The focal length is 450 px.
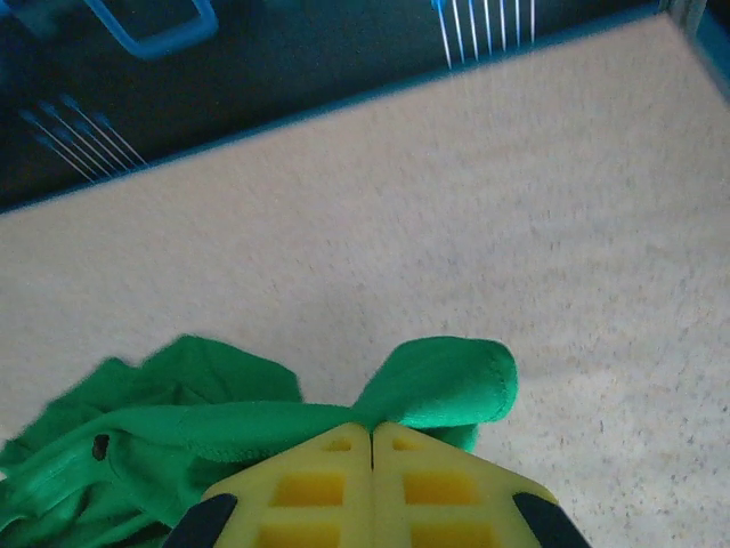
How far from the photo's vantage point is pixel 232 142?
26.42 inches

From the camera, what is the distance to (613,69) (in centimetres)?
50.9

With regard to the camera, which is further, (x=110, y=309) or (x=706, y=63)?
(x=110, y=309)

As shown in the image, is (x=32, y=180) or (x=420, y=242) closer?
(x=420, y=242)

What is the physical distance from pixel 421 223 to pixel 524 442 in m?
0.243

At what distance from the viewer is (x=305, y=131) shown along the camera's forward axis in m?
0.624

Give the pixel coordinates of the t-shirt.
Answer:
[451,377]

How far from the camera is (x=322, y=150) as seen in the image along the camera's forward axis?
59.5 centimetres

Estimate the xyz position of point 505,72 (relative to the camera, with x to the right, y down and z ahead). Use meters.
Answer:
(0.175, -0.259, 0.558)

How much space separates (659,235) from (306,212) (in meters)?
0.374

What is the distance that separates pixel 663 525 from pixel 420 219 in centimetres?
33.5

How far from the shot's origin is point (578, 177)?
0.457 metres

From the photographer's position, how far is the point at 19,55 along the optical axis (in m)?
0.562

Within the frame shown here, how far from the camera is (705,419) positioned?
1.082ft

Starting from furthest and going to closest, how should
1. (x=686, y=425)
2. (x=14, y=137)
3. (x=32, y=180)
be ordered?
(x=32, y=180)
(x=14, y=137)
(x=686, y=425)

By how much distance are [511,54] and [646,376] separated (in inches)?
17.05

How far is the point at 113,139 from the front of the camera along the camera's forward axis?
68.3 cm

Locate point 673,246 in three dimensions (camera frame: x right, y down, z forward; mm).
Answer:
(274, -29, 395)
